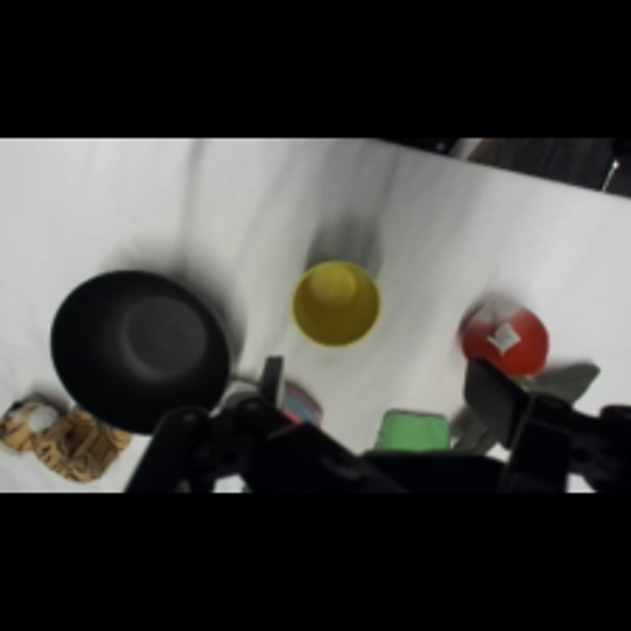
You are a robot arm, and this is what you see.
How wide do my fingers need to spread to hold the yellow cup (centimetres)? 8.5 cm
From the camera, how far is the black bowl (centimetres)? 39.3 cm
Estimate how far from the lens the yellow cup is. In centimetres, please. 37.7 cm
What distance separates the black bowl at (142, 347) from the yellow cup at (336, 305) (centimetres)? 22.9 cm
